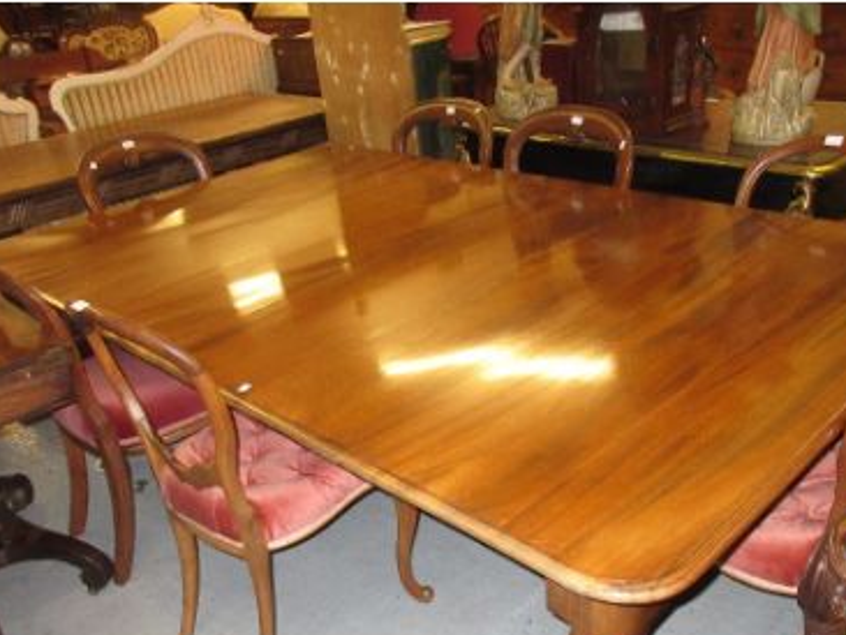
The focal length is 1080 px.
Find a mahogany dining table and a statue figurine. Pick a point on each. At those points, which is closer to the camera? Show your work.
Mahogany dining table: pixel (528, 361), depth: about 195.8 cm
Statue figurine: pixel (780, 77), depth: about 293.0 cm
Depths: 195.8 < 293.0
Answer: mahogany dining table
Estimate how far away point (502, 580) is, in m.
2.681
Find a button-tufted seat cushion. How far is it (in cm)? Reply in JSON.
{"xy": [266, 486], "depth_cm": 224.3}
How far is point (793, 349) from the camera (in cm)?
191.6
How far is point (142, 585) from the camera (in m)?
2.774
